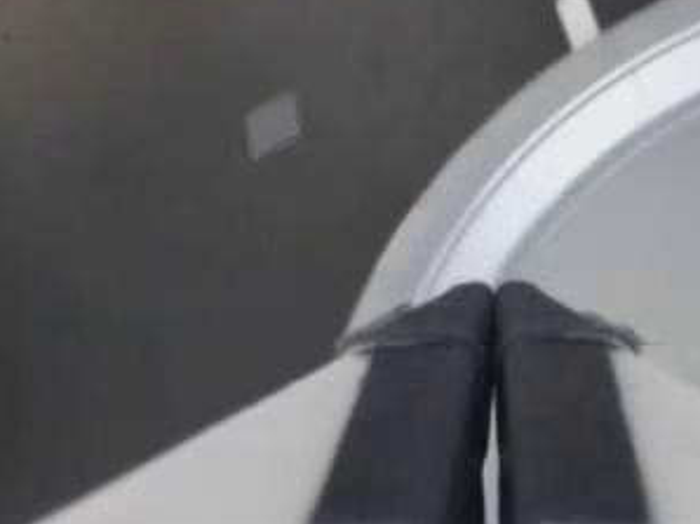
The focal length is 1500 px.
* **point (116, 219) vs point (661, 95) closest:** Point (661, 95)
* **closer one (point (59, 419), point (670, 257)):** Point (670, 257)
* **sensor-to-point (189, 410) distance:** 0.44 metres
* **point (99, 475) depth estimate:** 0.45 metres
